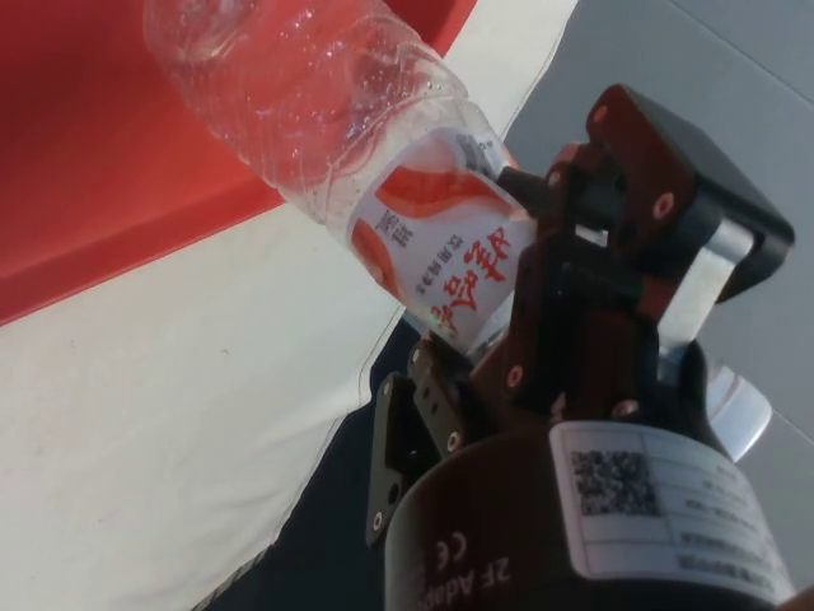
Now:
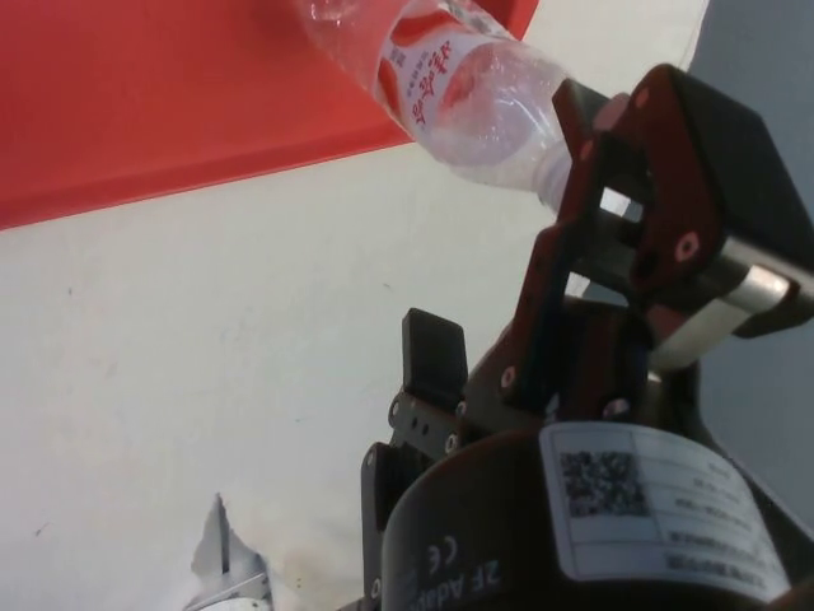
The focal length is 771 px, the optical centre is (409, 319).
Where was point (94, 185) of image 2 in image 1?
out of view
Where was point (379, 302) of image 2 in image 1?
[212, 371]
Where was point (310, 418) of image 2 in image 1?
[116, 512]
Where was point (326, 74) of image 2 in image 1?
[187, 133]
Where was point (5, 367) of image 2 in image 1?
out of view
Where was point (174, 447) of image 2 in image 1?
out of view
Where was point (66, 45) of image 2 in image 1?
out of view
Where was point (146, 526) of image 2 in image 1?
out of view
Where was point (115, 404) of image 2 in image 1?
out of view
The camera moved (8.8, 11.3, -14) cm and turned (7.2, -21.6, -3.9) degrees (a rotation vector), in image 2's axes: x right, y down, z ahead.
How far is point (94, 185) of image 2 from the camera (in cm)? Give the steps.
Match in image 1: out of view, so can't triangulate
Depth by eye ≈ 43.6 cm
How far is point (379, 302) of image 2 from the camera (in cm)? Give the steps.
Match in image 1: (212, 371)
Lens distortion: small
With the camera's turn undone = (212, 371) rotated by (-7.2, 21.6, 3.9) degrees = (500, 465)
Shift in y = 465 − 302 = 163 px
Pixels from centre = 465 − 319 = 146 px
Depth = (focal length × move down − pixels from centre × move ahead) / shift = (771 × 11.3 − 146 × (-14)) / 163 = (8712.3 − (-2044)) / 163 = 10756.3 / 163 = 66.0 cm
